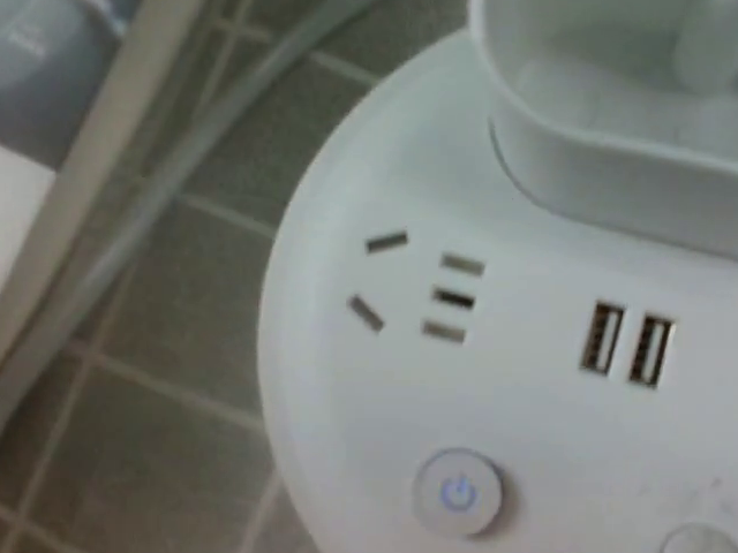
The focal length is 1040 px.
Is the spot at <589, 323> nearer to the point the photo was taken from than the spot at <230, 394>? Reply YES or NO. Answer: YES
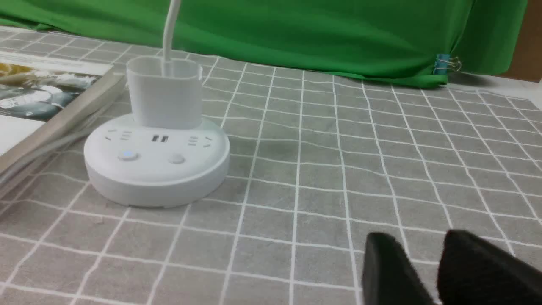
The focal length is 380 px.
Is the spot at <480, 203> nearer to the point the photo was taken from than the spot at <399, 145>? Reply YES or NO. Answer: YES
